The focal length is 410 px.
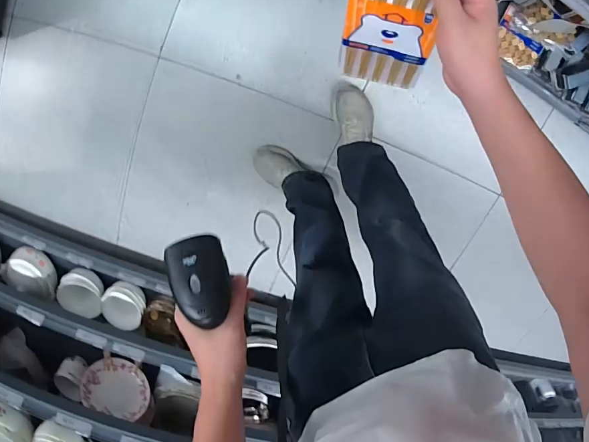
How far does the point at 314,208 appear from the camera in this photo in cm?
102.6

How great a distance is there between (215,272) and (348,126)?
0.82 metres

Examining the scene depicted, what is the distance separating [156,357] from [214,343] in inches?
34.00

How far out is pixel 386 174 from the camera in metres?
0.99

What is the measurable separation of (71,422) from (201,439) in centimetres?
71.5

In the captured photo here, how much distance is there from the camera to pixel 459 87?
0.35m

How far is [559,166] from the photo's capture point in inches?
12.18

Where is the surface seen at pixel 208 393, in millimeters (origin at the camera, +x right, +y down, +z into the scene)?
(-97, 177, 401)

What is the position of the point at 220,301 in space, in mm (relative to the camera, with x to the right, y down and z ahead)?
(-75, 79, 402)

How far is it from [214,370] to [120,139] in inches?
40.33

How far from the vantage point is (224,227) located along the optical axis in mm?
1299

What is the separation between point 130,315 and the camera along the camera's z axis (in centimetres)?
125.3

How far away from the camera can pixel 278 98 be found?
1.14 metres

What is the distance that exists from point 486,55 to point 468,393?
38.1 cm

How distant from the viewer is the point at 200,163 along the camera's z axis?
1230mm

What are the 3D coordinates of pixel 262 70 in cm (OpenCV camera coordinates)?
(-10.3, -42.0, 110.7)

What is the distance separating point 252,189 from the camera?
4.072 ft
